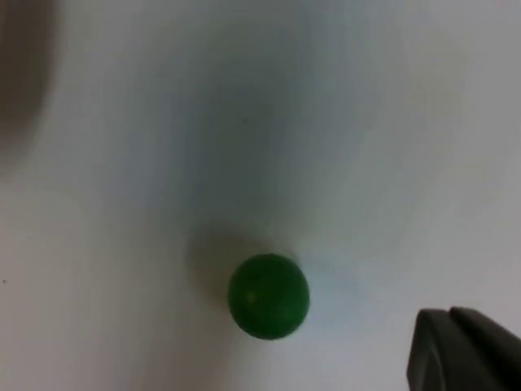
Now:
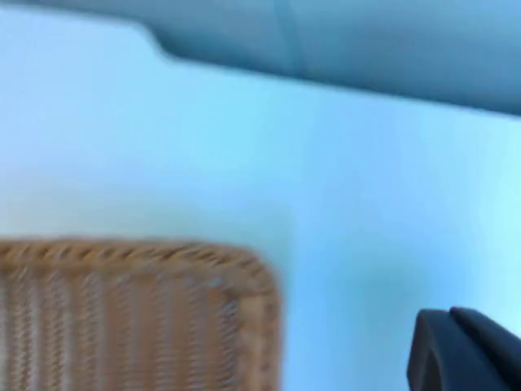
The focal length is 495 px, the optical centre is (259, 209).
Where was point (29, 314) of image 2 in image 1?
out of view
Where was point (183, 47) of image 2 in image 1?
out of view
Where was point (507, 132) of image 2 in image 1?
out of view
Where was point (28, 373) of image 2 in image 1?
out of view
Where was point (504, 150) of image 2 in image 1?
out of view
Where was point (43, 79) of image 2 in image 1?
out of view
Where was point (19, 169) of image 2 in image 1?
out of view
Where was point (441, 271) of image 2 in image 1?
out of view
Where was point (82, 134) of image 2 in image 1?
out of view
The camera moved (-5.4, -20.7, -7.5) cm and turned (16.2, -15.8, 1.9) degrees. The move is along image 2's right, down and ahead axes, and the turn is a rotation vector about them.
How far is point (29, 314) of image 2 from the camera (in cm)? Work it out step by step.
Match in image 1: out of view, so can't triangulate
Estimated depth ~ 47.1 cm
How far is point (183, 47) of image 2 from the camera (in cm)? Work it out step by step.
Match in image 1: out of view, so can't triangulate
Estimated depth ~ 58.9 cm
